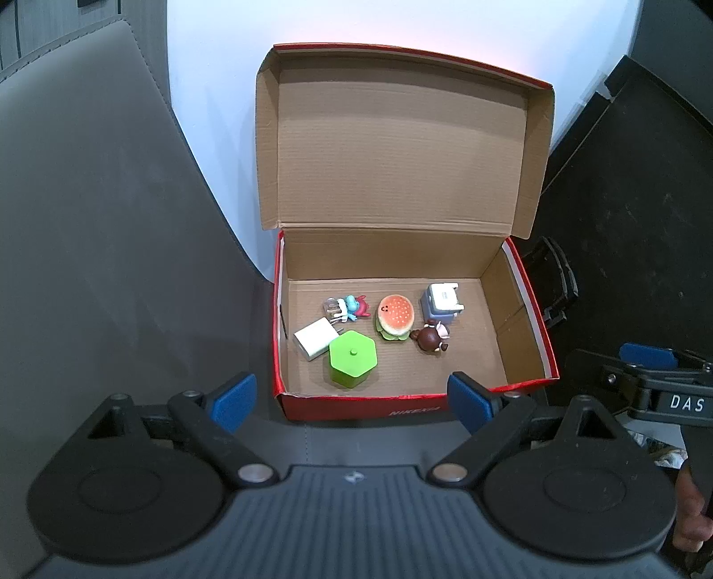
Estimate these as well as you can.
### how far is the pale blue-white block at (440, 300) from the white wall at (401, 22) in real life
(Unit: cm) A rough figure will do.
Somewhere around 34 cm.

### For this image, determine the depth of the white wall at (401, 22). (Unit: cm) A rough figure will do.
Depth: 26 cm.

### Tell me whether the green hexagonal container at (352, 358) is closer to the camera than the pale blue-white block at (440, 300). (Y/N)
Y

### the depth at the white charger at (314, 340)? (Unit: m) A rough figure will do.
The depth is 0.40 m.

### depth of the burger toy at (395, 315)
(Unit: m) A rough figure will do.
0.42 m from the camera.

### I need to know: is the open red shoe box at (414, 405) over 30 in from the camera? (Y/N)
N

